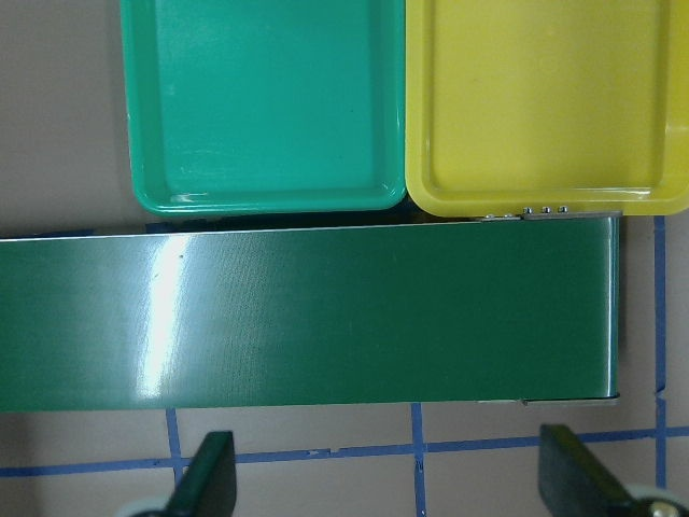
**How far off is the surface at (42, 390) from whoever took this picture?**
16.9 inches

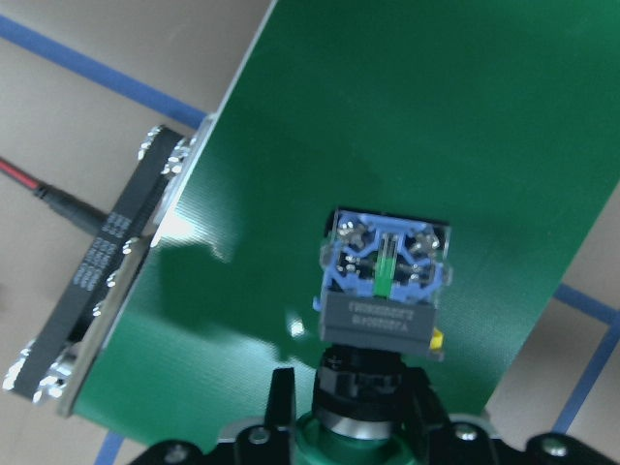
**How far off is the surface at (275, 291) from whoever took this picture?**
6.9 inches

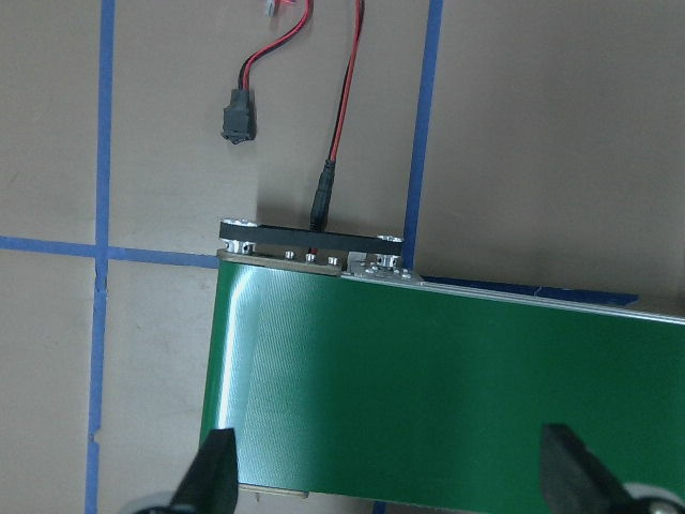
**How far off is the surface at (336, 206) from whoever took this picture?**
15.1 inches

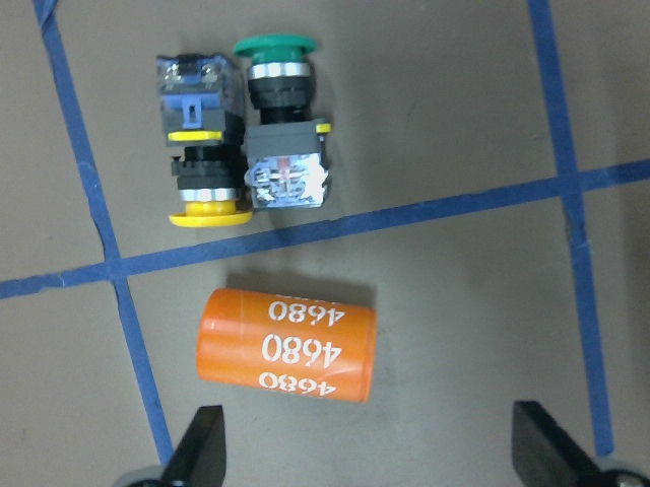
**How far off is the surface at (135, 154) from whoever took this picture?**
9.7 inches

